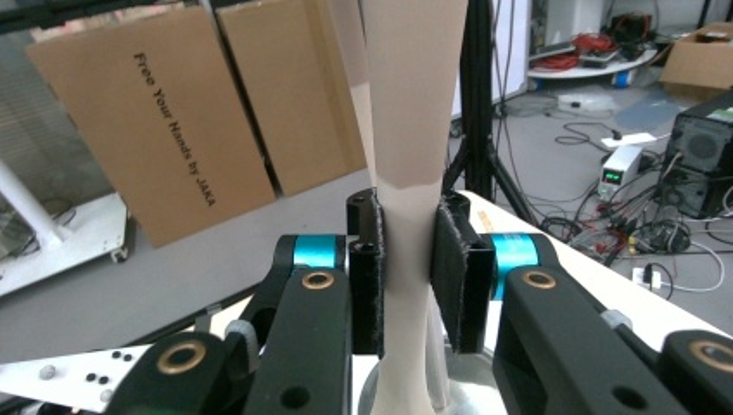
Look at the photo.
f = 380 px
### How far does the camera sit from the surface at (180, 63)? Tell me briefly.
About 1.5 metres from the camera.

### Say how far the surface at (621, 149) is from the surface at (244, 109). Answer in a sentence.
They're about 1.6 metres apart.

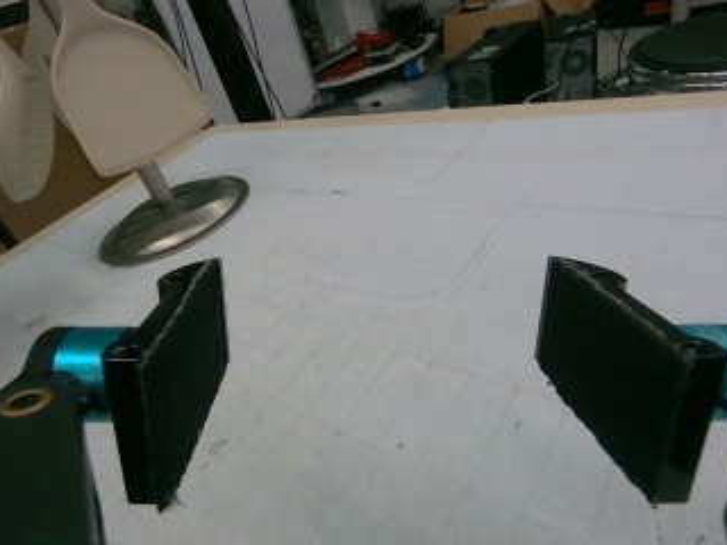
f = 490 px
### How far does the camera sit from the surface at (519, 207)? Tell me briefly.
About 0.3 metres from the camera.

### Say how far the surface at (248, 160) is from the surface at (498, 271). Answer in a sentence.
They're about 0.3 metres apart.

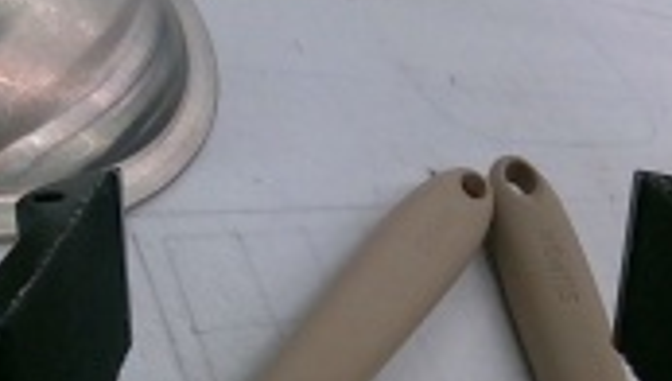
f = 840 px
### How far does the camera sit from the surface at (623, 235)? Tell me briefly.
About 0.3 metres from the camera.

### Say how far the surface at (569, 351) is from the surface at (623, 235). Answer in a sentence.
They're about 0.1 metres apart.

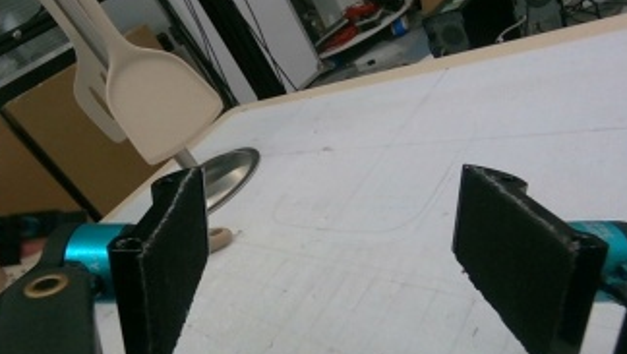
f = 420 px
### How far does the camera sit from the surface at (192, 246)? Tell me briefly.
About 0.1 metres from the camera.

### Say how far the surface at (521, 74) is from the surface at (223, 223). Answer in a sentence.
They're about 0.3 metres apart.

